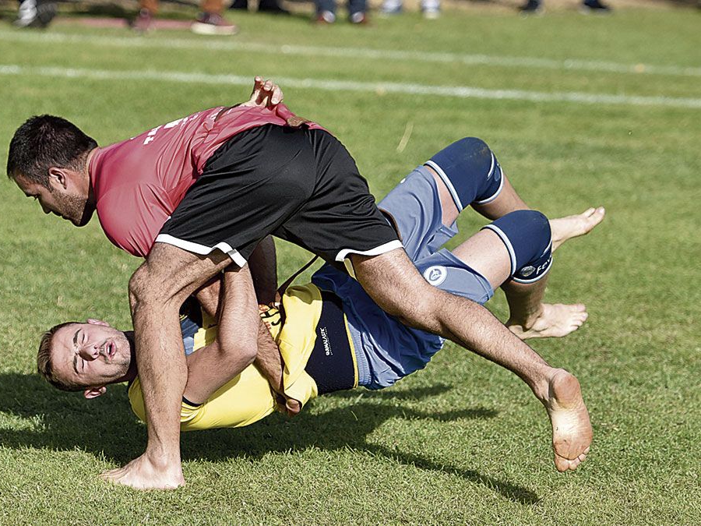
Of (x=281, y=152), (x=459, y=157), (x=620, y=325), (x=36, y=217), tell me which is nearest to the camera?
(x=281, y=152)

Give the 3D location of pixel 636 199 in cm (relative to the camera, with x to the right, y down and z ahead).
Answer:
(230, -51, 1814)

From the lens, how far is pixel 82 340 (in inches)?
367

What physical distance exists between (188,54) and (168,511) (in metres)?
17.8

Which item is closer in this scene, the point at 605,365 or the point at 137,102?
the point at 605,365

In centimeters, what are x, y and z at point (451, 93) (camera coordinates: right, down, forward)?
(109, -183, 2431)

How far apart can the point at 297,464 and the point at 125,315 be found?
138 inches

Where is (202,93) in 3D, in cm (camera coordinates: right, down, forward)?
(-149, -171, 2270)

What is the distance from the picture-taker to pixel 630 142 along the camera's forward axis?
21.4 m

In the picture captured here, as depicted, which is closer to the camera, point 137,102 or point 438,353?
point 438,353

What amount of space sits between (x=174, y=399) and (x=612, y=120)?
14715mm

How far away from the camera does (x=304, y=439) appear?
1000 cm

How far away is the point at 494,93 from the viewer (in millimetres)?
24408

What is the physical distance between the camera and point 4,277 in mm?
13760

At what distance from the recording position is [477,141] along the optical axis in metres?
10.6

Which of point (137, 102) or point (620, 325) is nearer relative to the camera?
point (620, 325)

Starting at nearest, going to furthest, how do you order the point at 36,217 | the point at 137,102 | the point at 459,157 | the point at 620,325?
the point at 459,157
the point at 620,325
the point at 36,217
the point at 137,102

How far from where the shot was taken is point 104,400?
10800 mm

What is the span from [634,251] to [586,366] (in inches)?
162

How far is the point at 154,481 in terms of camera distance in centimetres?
882

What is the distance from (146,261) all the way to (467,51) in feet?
68.1

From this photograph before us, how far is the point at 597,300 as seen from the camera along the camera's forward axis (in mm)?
13796

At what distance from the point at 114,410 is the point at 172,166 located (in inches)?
81.1
